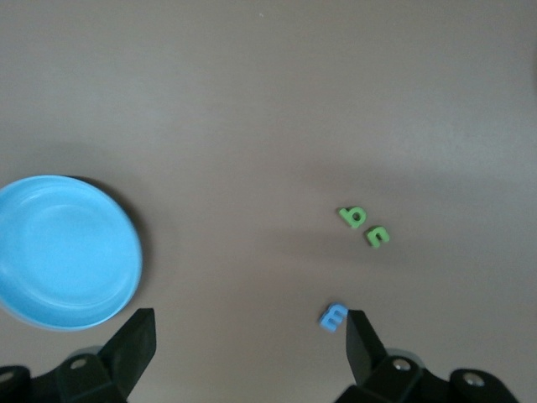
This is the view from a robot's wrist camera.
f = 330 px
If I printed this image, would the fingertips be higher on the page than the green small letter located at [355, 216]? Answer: no
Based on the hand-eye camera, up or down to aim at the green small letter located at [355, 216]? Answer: up
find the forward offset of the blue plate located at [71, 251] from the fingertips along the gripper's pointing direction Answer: 248 mm
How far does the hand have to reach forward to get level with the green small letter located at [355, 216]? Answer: 257 mm
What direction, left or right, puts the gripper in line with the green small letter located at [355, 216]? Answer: right
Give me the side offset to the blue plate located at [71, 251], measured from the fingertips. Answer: 246 mm left
